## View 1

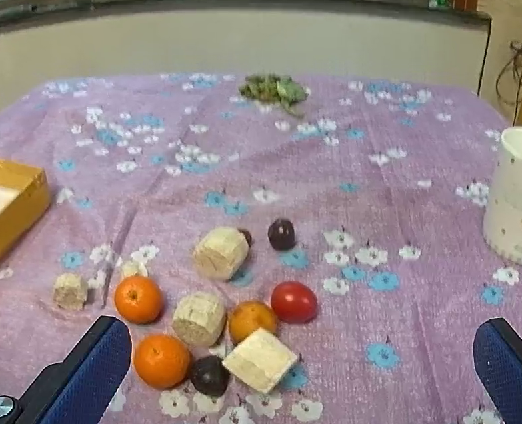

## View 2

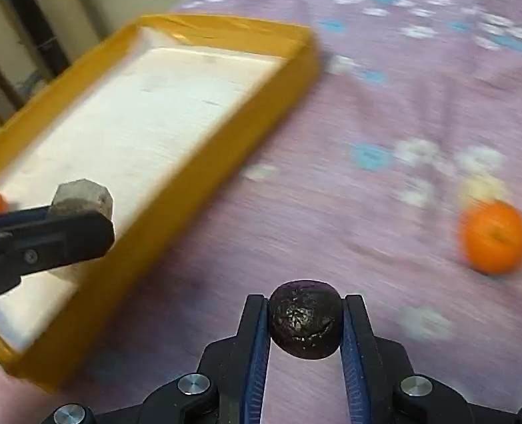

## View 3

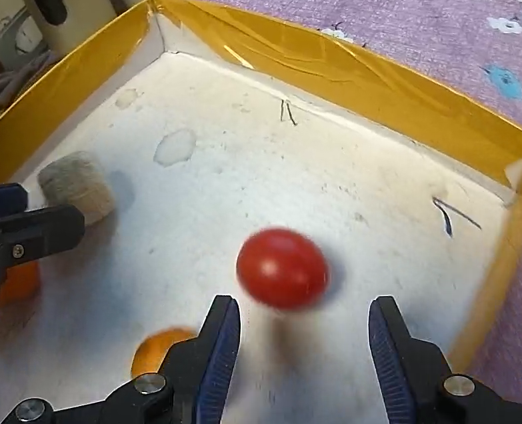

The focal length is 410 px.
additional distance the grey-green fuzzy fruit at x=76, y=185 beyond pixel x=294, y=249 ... 0.030 m
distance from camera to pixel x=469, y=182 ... 0.163 m
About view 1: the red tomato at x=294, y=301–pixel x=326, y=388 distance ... 0.064 m
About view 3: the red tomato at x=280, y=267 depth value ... 0.135 m
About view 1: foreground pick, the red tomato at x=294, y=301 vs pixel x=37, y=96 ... the red tomato at x=294, y=301
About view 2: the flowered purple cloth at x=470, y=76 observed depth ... 0.264 m
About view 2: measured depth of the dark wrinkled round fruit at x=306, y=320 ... 0.110 m
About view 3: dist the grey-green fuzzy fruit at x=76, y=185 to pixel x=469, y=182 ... 0.172 m
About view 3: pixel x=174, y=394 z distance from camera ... 0.080 m
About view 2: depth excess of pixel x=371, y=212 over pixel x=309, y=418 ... 0.057 m
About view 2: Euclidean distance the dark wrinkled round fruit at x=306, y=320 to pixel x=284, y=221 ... 0.127 m
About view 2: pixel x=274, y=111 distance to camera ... 0.281 m
